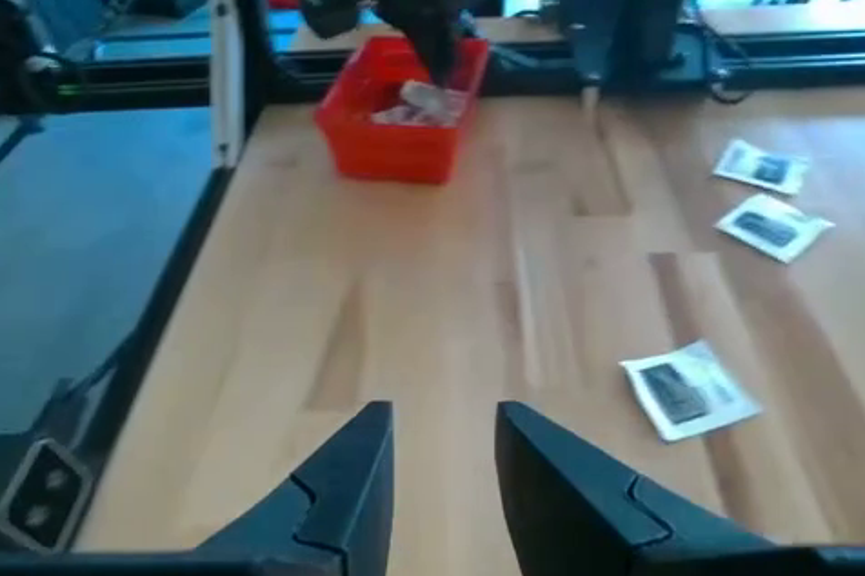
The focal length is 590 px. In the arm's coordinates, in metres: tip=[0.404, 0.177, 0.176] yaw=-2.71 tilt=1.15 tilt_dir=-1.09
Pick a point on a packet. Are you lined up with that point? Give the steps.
Packet: pixel (689, 389)
Spot straight below the gripper: below the picture
Error right in the picture ≈ 0.132 m
Error up in the picture ≈ 0.140 m
Picture right, in the arm's axes = (cos(yaw), sin(yaw)) = (cos(-2.71), sin(-2.71)) = (-0.908, -0.418)
Picture up, in the arm's axes = (-sin(yaw), cos(yaw)) = (0.418, -0.908)
Move = error right * picture right + error up * picture up = 0.132 * (-0.908, -0.418) + 0.140 * (0.418, -0.908) = (-0.061, -0.182) m
Target = tip + move = (0.404, 0.177) + (-0.061, -0.182) = (0.343, -0.005) m
Length of the move = sqrt((-0.061)^2 + (-0.182)^2) = 0.192 m
Lined up (within 0.02 m)? 0.192 >= 0.02, so no
